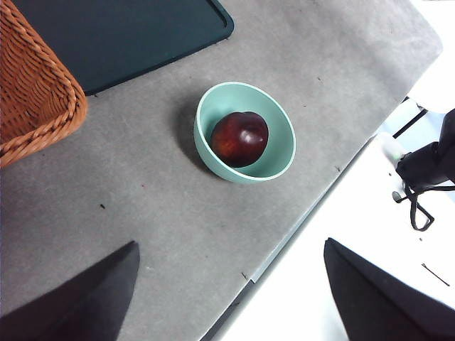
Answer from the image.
(1) Please check if the fingers are aligned to the plum at (239, 138) within 8 millimetres. Return a boolean.
Solution: False
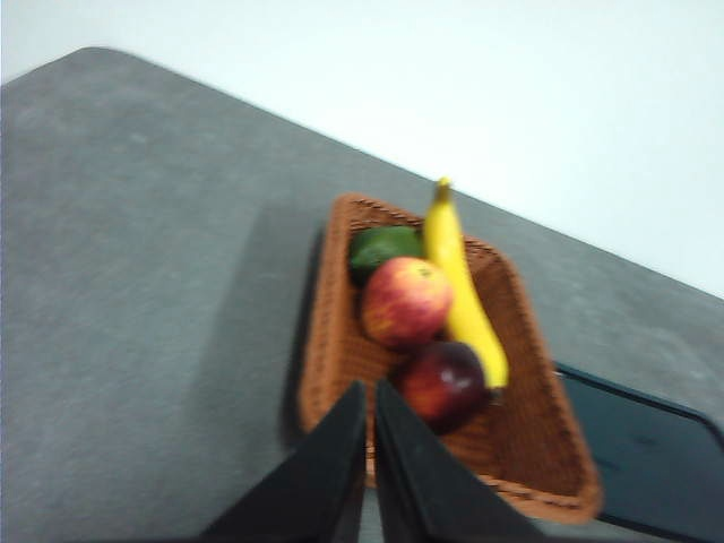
(2) Please check if the fingers are aligned to the green fruit at (384, 250) within 41 millimetres. Return a boolean.
Solution: False
